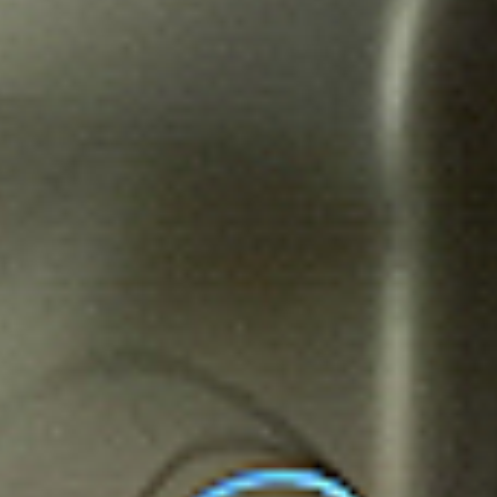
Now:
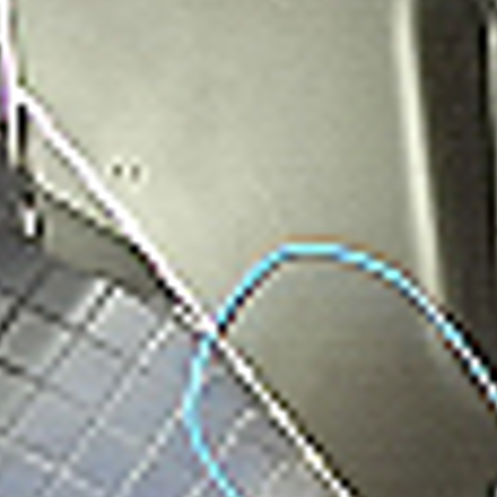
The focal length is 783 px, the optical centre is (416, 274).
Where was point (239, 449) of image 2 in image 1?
hidden
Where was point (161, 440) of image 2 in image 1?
out of view
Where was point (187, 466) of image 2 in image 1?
out of view
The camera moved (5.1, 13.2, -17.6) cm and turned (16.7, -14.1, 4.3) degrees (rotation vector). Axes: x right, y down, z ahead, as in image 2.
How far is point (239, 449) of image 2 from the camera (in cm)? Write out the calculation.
In image 1: hidden, so can't triangulate
Depth ≈ 69.6 cm
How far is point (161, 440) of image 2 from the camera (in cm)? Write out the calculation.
In image 1: out of view, so can't triangulate
Depth ≈ 68.2 cm
